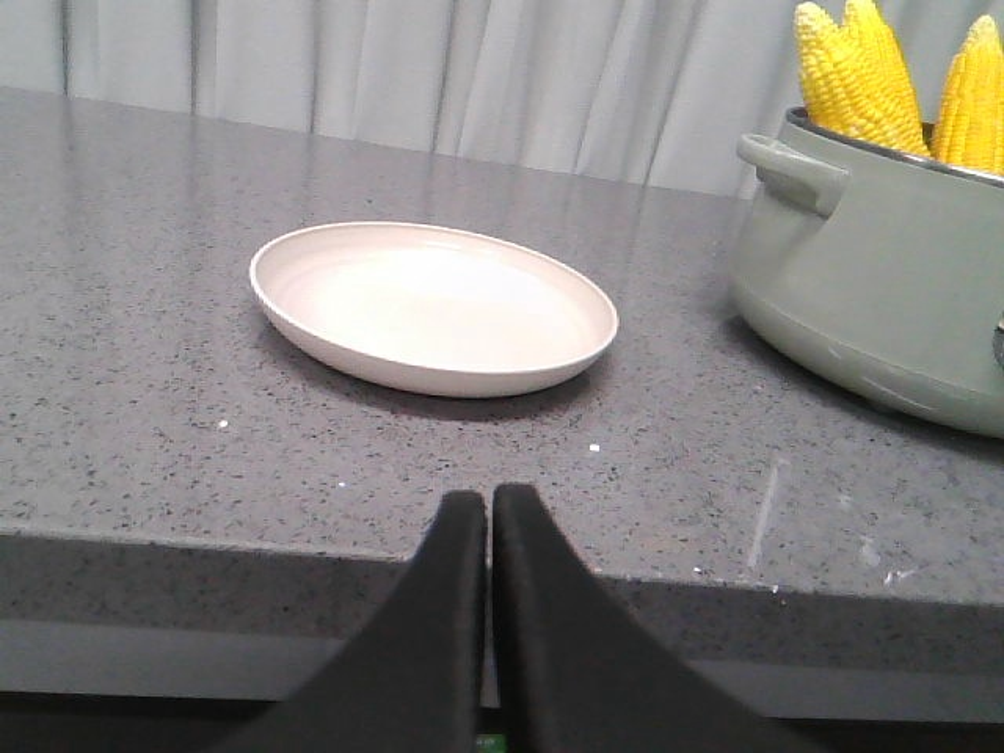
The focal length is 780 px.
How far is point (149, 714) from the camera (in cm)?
30.0
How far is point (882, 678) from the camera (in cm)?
31.8
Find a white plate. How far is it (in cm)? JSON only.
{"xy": [436, 303], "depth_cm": 44.7}
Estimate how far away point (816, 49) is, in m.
0.429
